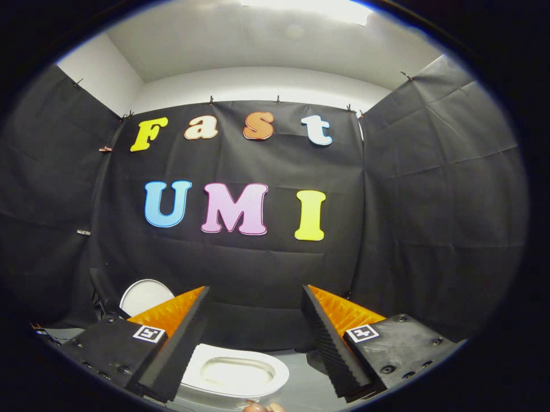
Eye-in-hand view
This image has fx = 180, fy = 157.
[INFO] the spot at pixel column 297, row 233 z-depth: 100.9 centimetres
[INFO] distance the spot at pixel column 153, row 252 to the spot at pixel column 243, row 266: 59.0 centimetres
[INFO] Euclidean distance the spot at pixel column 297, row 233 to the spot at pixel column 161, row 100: 174.2 centimetres
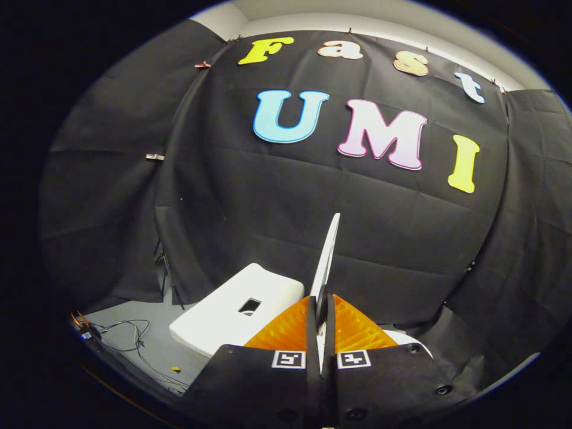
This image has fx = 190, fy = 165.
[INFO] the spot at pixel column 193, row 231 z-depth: 108.5 centimetres
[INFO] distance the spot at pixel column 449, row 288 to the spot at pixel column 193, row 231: 158.0 centimetres
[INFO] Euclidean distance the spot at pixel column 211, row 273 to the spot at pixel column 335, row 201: 94.8 centimetres
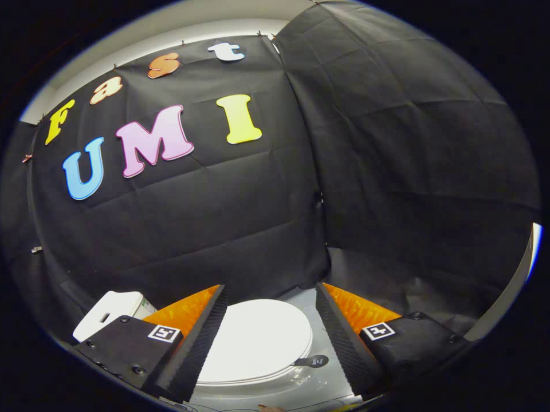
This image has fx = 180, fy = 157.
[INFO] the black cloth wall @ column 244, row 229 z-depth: 91.0 centimetres
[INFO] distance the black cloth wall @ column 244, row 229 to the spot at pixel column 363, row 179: 62.2 centimetres
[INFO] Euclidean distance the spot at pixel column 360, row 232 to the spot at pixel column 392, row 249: 20.1 centimetres
